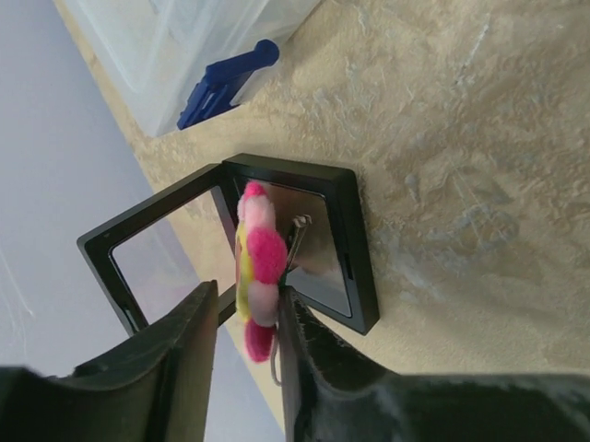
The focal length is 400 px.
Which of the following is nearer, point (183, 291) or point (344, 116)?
point (344, 116)

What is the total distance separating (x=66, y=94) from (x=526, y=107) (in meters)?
0.311

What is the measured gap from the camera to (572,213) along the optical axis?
92mm

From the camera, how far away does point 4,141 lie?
0.883 feet

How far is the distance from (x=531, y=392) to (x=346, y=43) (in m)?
0.101

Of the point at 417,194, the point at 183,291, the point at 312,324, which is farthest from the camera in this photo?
the point at 183,291

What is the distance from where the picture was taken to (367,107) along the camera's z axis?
0.118m

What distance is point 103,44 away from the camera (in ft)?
0.398

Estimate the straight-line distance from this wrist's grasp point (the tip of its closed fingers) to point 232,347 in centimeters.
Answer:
23.6

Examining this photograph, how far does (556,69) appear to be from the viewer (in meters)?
0.080

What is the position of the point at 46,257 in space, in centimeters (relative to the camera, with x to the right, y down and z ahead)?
(-18.7, 2.7, 28.4)

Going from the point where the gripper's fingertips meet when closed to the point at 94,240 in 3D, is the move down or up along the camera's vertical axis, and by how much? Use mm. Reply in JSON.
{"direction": "up", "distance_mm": 18}

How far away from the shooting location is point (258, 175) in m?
0.161

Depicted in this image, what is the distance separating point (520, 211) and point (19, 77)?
12.80 inches

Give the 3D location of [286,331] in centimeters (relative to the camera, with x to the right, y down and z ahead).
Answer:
(-0.2, 2.7, 9.6)

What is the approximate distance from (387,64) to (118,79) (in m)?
0.084

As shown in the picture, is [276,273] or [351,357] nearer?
[351,357]

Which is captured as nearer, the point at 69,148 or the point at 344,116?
the point at 344,116

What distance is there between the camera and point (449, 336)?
5.54 inches

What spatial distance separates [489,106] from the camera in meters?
0.093

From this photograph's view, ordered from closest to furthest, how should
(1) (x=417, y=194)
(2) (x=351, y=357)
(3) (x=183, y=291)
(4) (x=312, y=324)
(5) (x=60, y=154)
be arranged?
(2) (x=351, y=357), (4) (x=312, y=324), (1) (x=417, y=194), (5) (x=60, y=154), (3) (x=183, y=291)

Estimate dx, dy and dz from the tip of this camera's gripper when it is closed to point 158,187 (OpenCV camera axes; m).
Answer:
(-0.085, -0.050, 0.144)

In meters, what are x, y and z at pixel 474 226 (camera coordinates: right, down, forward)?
(0.049, 0.002, 0.112)

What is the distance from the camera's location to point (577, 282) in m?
0.099

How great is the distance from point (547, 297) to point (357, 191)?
0.202ft

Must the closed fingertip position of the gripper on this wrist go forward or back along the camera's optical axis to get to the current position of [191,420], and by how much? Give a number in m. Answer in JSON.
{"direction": "back", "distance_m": 0.058}

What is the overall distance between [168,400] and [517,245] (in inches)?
3.58
